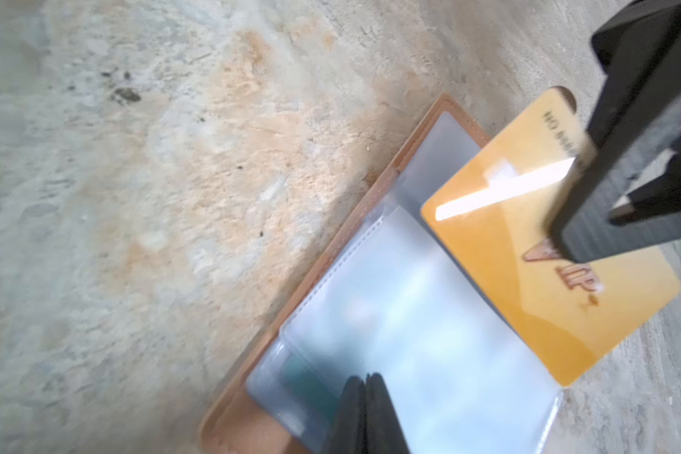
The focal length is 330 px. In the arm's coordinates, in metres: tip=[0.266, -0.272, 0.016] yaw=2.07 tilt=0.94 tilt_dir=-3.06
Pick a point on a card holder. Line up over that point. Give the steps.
Card holder: at (255, 446)
Where the gripper would land: (338, 388)
Gap right in the image ≈ -0.025 m
Gap up in the image ≈ -0.011 m
Image right, in the arm's axes = (cos(yaw), sin(yaw)) = (cos(2.07), sin(2.07)) = (-0.479, 0.878)
Image up, in the arm's axes = (-sin(yaw), cos(yaw)) = (-0.878, -0.479)
Move = gap right × image right + gap up × image up = -0.025 × (-0.479, 0.878) + (-0.011) × (-0.878, -0.479) = (0.022, -0.017) m
Target = tip + move = (0.266, -0.272) + (0.022, -0.017) = (0.288, -0.289) m
Length of the move = √(0.022² + (-0.017)²) = 0.028 m
Lined up to begin with (within 0.02 m)? 0.028 ≥ 0.02, so no
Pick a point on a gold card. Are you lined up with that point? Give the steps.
Gold card: at (556, 298)
Where the gripper would land: (338, 388)
Gap right in the image ≈ 0.061 m
Gap up in the image ≈ 0.025 m
Image right, in the arm's axes = (cos(yaw), sin(yaw)) = (cos(2.07), sin(2.07)) = (-0.479, 0.878)
Image up, in the arm's axes = (-sin(yaw), cos(yaw)) = (-0.878, -0.479)
Move = gap right × image right + gap up × image up = 0.061 × (-0.479, 0.878) + 0.025 × (-0.878, -0.479) = (-0.051, 0.042) m
Target = tip + move = (0.266, -0.272) + (-0.051, 0.042) = (0.215, -0.230) m
Length of the move = √((-0.051)² + 0.042²) = 0.066 m
Lined up (within 0.02 m)? 0.066 ≥ 0.02, so no
